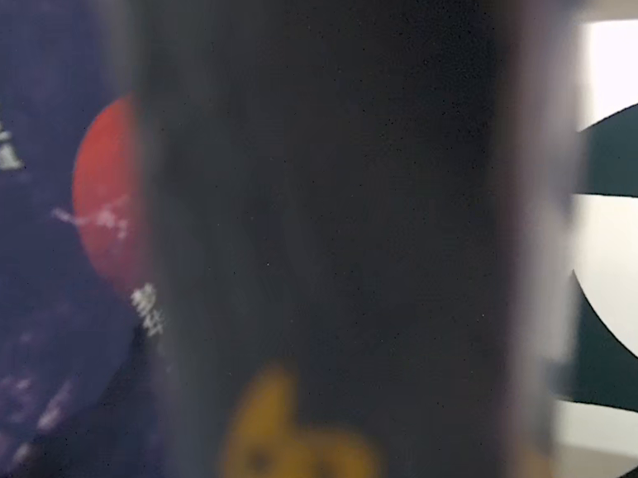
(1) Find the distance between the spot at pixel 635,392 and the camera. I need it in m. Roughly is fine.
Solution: About 0.29 meters.
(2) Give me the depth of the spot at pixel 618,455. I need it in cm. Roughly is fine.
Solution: About 31 centimeters.
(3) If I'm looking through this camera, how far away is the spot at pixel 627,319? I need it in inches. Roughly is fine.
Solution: About 11 inches.
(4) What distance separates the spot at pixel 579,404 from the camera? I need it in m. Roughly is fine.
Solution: About 0.31 meters.
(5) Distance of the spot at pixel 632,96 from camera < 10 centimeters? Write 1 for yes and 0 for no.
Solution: 0
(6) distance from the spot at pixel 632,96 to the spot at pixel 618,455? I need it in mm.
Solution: About 196 millimeters.
